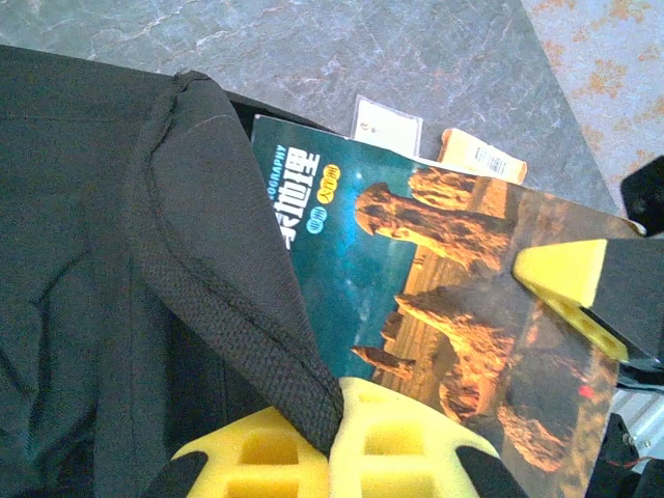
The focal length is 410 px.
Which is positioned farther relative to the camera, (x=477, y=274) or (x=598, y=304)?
(x=477, y=274)

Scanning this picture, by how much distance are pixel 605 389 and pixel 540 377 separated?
2.9cm

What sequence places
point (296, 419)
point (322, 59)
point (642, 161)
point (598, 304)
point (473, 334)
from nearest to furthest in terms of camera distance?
point (296, 419), point (598, 304), point (473, 334), point (322, 59), point (642, 161)

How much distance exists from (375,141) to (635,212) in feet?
0.873

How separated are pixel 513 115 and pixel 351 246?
43.1 cm

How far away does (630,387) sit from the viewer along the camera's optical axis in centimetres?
21.2

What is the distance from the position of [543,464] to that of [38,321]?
289 mm

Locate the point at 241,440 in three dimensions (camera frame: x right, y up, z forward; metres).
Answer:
(-0.013, -0.029, 0.061)

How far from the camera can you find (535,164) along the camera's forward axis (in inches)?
21.58

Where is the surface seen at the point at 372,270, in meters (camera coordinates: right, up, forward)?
(0.026, -0.011, 0.228)

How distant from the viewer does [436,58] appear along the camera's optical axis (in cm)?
51.1

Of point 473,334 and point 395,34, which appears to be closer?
point 473,334

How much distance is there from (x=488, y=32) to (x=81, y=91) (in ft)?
1.690

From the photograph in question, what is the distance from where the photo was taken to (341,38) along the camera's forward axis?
0.465m

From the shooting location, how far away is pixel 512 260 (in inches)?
8.33

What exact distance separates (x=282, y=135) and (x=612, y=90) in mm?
566

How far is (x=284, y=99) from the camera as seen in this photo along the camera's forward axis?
428mm

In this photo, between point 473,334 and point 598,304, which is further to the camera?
point 473,334

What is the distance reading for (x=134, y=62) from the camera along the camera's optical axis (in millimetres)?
378

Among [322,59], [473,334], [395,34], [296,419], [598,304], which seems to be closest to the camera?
[296,419]

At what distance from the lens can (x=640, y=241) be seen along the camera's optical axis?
0.187 m

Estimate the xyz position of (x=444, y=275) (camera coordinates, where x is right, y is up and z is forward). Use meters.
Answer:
(0.063, -0.014, 0.218)

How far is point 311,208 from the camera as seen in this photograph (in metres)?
0.242
